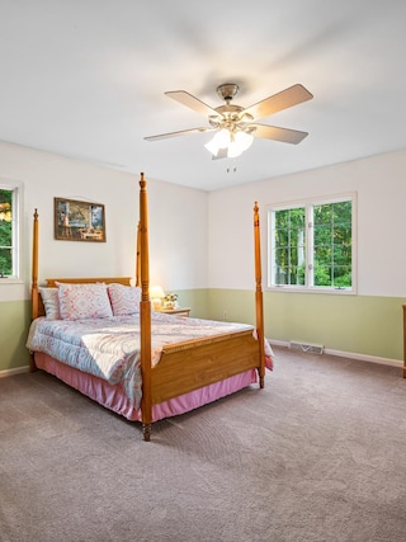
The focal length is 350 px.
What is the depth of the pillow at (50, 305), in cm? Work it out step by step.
Endpoints: (48, 286), (50, 319)
Physical size ≈ 36.8 cm
Apparent size = √((50 − 48)² + (319 − 286)²) = 33 px
Depth = focal length × physical size ÷ apparent size = 350 × 36.8 ÷ 33 = 390.3 cm
